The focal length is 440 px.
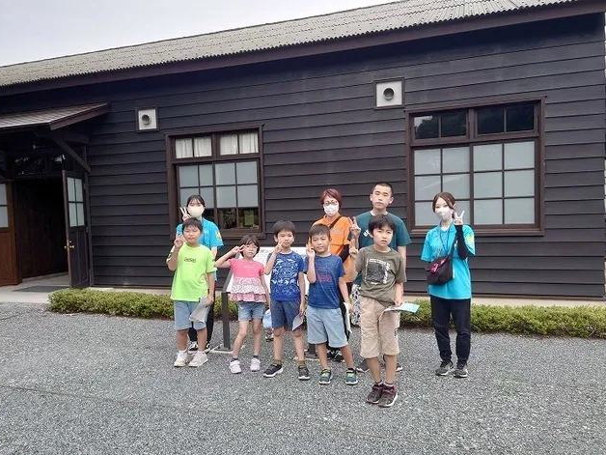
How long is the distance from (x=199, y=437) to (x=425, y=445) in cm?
132

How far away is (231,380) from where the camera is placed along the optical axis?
3.56 meters

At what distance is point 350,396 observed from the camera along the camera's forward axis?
3.18 m

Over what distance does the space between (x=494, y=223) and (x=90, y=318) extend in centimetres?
569

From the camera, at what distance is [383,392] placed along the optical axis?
3.08 meters

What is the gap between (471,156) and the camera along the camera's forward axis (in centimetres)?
623

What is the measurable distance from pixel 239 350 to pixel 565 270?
179 inches

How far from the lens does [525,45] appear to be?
592 centimetres

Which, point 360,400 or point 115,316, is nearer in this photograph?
point 360,400

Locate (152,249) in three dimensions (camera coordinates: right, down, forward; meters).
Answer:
(-2.64, 0.39, 7.74)

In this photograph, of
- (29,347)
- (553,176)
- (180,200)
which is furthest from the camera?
(180,200)

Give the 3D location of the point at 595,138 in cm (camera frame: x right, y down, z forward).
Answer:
(373, -113, 570)

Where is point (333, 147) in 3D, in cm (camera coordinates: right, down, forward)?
(46, -122, 679)

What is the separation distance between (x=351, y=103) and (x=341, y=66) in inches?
23.1

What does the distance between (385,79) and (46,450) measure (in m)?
5.87

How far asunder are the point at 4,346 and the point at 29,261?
585cm

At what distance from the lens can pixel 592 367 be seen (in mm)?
3651

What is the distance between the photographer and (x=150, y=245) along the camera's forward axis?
25.4 ft

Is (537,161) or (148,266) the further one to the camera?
(148,266)

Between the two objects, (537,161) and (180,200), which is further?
(180,200)

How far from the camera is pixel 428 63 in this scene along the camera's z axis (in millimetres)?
6295

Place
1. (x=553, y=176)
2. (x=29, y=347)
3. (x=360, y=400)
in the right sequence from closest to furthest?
(x=360, y=400) < (x=29, y=347) < (x=553, y=176)

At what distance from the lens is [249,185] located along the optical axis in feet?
24.0
